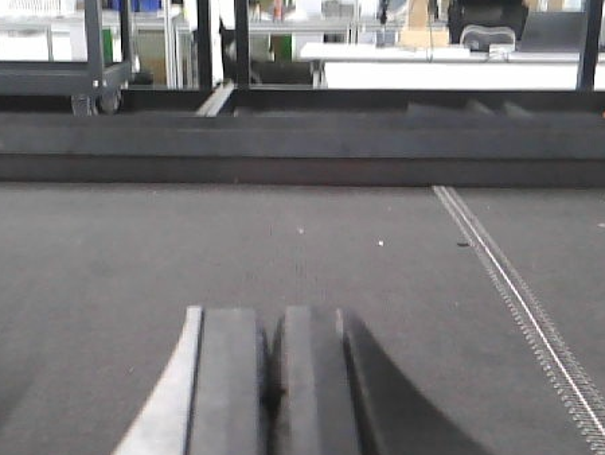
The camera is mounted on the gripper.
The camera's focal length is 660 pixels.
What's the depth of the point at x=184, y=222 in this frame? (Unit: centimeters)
The depth is 79.3 cm.
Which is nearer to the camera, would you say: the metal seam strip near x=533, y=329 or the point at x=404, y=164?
The metal seam strip near x=533, y=329.
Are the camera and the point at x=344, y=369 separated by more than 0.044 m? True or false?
true
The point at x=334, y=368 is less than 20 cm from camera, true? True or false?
true
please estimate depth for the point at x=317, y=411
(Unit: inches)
It's roughly 3.5 in from the lens.
